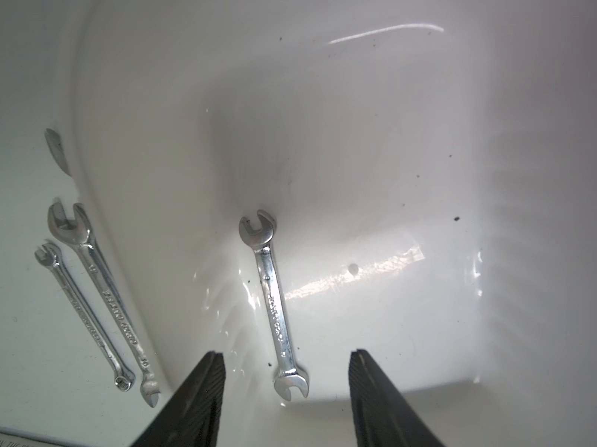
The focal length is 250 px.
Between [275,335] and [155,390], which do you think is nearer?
[275,335]

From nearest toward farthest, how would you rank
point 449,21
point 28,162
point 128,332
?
1. point 449,21
2. point 28,162
3. point 128,332

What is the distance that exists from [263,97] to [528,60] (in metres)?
0.12

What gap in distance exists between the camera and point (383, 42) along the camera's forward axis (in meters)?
0.11

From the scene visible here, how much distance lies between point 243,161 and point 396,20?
90 mm

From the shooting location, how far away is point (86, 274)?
159mm

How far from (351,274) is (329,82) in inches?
3.70

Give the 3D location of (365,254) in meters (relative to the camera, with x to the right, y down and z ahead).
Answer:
(0.037, 0.016, 0.140)

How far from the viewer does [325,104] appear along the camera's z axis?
0.12m

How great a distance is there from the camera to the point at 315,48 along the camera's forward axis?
11.2 cm

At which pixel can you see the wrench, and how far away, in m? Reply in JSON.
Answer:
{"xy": [272, 297], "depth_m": 0.153}

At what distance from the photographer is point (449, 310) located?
0.475 feet

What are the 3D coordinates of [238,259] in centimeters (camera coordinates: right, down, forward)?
(-3.6, 2.0, 14.7)

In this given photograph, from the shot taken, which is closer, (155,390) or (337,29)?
(337,29)

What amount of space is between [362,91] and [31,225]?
209mm

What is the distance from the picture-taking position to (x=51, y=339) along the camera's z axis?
17.8 centimetres

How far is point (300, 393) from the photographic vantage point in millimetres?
173

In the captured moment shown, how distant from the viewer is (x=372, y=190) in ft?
0.42
